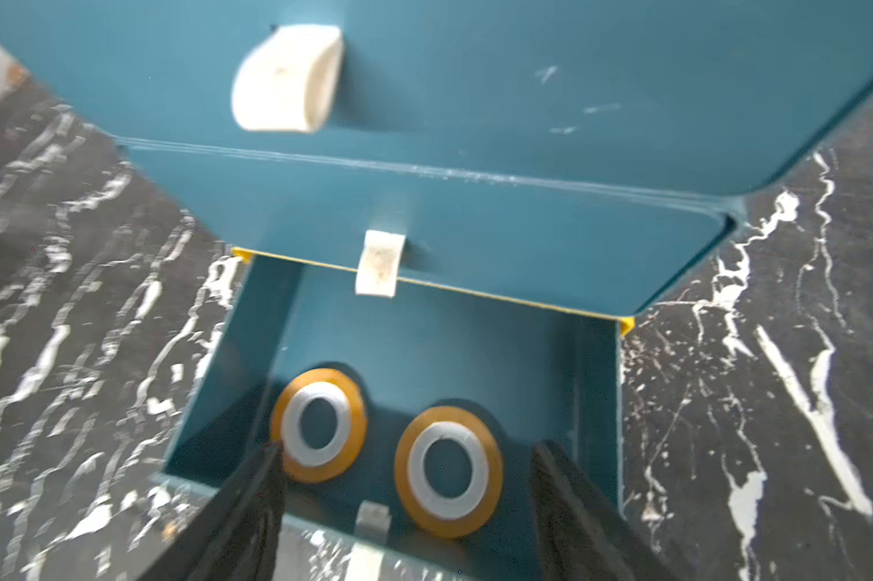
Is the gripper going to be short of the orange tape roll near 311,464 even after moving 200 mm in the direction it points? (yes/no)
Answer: No
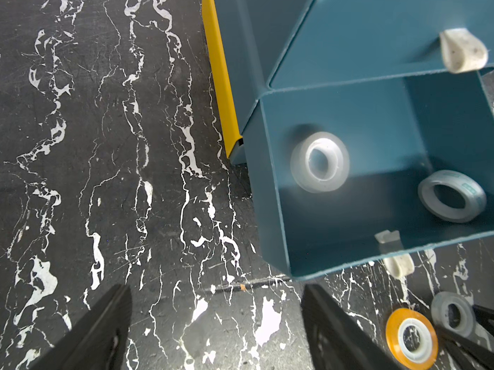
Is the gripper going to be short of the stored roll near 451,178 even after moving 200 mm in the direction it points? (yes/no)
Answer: No
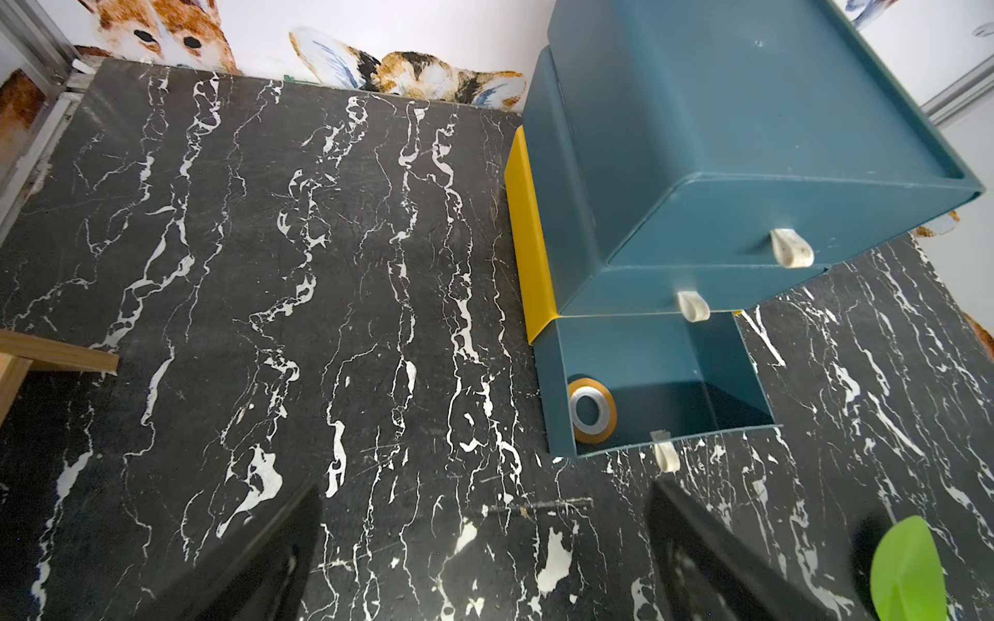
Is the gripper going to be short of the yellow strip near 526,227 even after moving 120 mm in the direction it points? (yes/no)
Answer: Yes
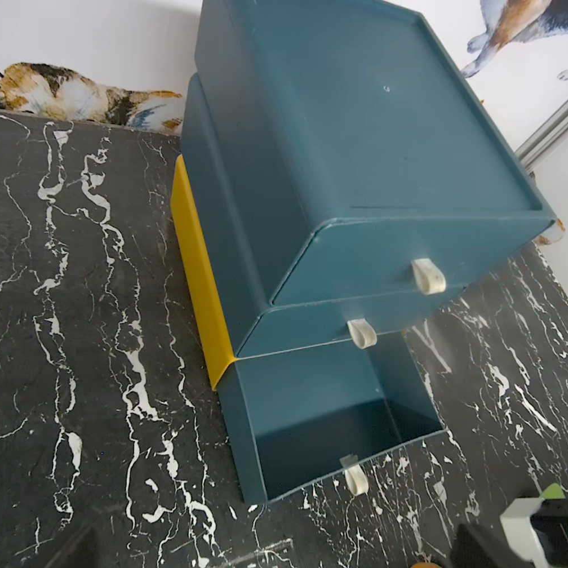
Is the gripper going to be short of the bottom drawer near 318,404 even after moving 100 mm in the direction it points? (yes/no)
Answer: Yes
